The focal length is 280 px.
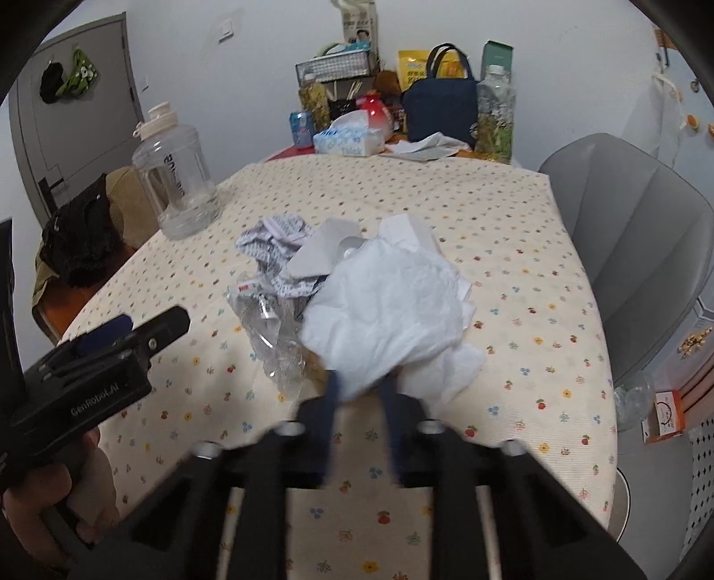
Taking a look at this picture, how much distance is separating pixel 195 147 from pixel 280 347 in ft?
1.243

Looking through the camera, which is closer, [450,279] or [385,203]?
[450,279]

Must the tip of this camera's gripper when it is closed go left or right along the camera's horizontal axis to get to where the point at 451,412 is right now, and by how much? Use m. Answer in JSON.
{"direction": "right", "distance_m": 0.058}

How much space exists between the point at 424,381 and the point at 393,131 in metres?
0.682

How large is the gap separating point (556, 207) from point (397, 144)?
40.6cm

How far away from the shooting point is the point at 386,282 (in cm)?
13.1

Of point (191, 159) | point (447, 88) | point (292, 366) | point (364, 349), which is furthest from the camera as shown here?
point (447, 88)

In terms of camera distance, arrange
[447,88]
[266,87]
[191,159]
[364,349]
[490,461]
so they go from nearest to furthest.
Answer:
[490,461], [364,349], [191,159], [447,88], [266,87]

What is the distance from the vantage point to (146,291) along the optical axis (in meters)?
0.288

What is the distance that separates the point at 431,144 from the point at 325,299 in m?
0.580

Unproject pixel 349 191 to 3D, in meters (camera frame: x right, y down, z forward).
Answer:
(-0.011, -0.176, 0.396)

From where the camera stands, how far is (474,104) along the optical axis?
0.456m

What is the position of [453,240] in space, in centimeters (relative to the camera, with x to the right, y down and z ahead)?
(10.6, -7.2, 28.2)

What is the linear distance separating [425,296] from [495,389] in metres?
0.089

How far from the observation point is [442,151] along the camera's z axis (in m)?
0.529

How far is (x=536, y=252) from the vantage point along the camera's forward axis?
256mm

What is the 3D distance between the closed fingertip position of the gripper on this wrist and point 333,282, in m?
0.050

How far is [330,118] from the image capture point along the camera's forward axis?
71.8 centimetres

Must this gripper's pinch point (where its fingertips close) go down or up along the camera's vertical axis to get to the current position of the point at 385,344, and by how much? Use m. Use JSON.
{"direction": "up", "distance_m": 0.019}

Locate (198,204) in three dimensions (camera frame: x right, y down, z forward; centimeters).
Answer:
(-25.3, -16.2, 36.5)

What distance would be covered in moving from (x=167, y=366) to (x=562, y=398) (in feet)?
1.053

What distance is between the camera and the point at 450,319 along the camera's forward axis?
13.5 centimetres

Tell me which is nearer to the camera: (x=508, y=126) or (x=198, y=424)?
(x=198, y=424)

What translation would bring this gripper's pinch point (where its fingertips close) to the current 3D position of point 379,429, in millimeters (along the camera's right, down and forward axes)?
(13, 39, 25)

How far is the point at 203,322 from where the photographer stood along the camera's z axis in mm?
234

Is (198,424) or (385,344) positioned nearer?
(385,344)

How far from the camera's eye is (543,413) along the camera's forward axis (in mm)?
142
